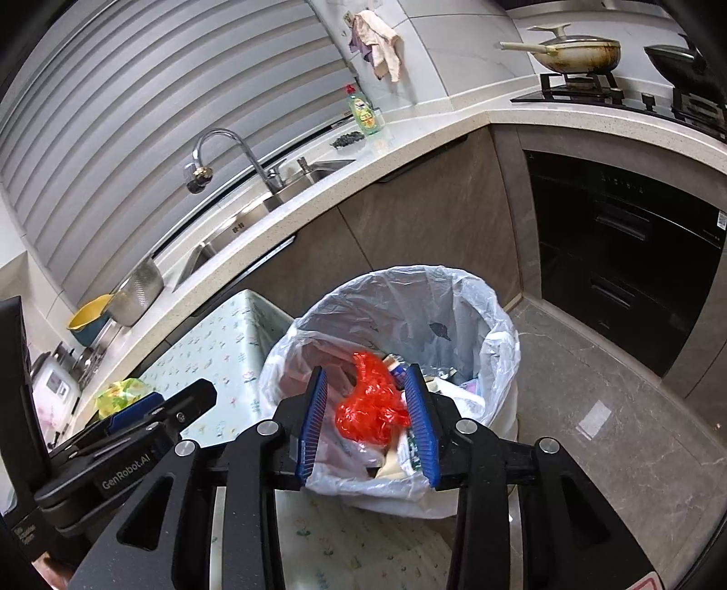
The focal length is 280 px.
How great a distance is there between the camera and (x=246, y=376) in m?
0.322

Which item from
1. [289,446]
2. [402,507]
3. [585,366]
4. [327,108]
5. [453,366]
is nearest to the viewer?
[289,446]

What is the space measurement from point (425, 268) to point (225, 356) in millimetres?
308

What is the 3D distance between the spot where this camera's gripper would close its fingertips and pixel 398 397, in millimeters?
169

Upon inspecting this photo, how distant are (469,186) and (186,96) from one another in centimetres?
108.4

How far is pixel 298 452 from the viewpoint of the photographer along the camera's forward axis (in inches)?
2.78

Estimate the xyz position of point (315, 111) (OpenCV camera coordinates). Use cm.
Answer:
(-20.7, -80.4, 95.7)

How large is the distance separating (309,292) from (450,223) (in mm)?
418

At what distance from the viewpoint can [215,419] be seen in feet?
0.948

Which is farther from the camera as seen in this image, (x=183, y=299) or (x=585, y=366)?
(x=585, y=366)

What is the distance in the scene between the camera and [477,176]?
0.689m

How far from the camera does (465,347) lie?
0.370 meters

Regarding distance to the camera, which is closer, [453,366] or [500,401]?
[500,401]

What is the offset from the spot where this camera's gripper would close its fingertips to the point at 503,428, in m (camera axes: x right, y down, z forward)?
(0.112, 0.064, 0.066)

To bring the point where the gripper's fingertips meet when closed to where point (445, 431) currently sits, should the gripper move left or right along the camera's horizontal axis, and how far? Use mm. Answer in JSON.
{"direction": "right", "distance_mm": 23}

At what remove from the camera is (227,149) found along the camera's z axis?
2.926 ft

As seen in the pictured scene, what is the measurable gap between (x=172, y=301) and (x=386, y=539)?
2.038ft

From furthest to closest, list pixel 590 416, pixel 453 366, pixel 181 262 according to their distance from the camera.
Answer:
pixel 181 262
pixel 590 416
pixel 453 366

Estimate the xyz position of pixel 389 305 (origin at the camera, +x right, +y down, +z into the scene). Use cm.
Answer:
(3.1, 0.0, 36.5)

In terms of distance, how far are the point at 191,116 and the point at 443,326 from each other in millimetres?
1145

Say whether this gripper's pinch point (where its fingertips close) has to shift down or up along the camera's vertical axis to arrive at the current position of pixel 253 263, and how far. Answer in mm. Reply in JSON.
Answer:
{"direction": "up", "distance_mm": 124}

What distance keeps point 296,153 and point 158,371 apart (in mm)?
914

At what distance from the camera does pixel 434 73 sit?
623 millimetres

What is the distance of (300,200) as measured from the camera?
0.567 m

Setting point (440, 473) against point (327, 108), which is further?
point (327, 108)

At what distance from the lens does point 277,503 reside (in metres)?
0.183

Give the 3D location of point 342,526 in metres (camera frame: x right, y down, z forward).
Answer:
(-0.023, 0.216, 0.212)
